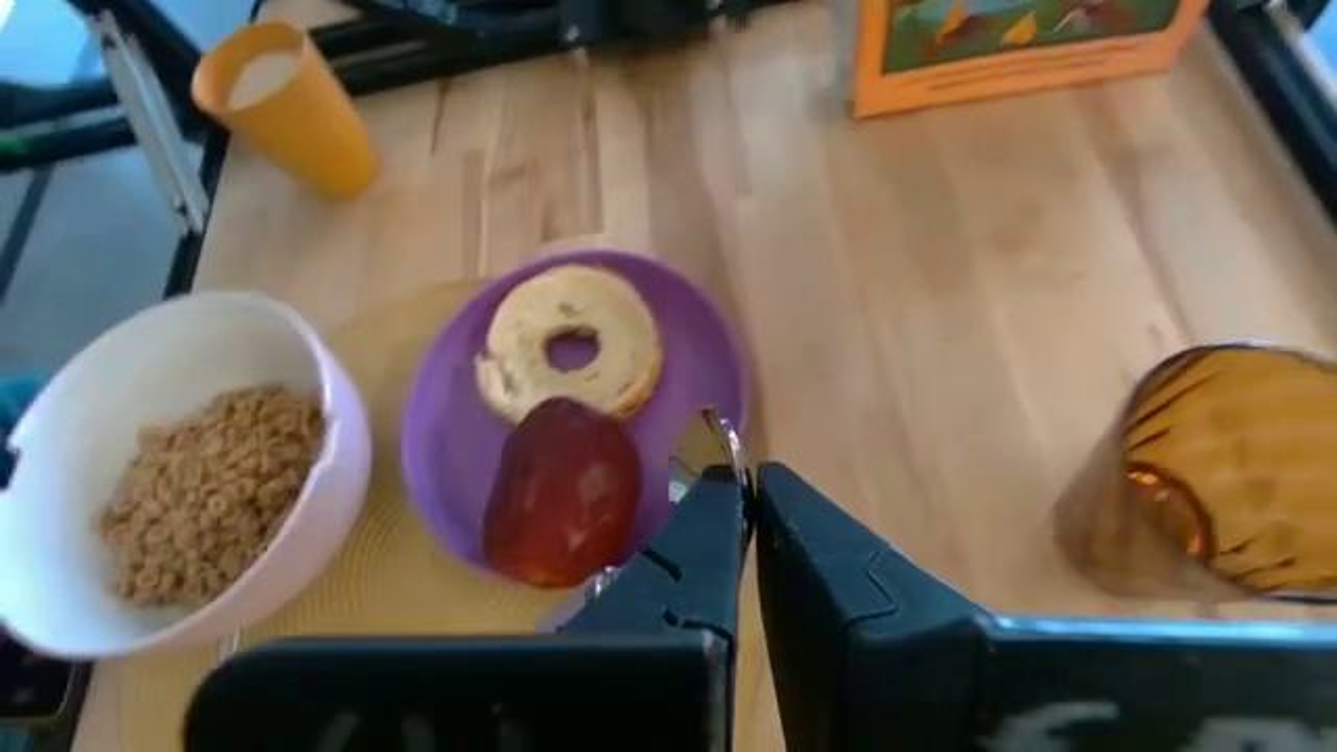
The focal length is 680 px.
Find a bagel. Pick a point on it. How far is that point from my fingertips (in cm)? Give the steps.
Where the fingertips would meet: at (749, 493), depth ≈ 10.9 cm
Bagel: at (577, 301), depth ≈ 39.8 cm
Ahead = object depth - fingertip depth = 39.8 - 10.9 = 28.9 cm
Right of the fingertips ≈ -7.3 cm
Down from the fingertips ≈ -6.3 cm
Total distance = √(ahead² + right² + down²) = √(28.9² + (-7.3)² + (-6.3)²) = 30.5 cm
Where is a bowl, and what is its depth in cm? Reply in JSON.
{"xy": [212, 343], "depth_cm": 37.8}
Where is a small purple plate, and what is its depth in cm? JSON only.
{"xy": [452, 437], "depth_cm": 39.2}
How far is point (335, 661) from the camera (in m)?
0.034
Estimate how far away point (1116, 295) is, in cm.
37.0
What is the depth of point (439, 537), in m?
0.352
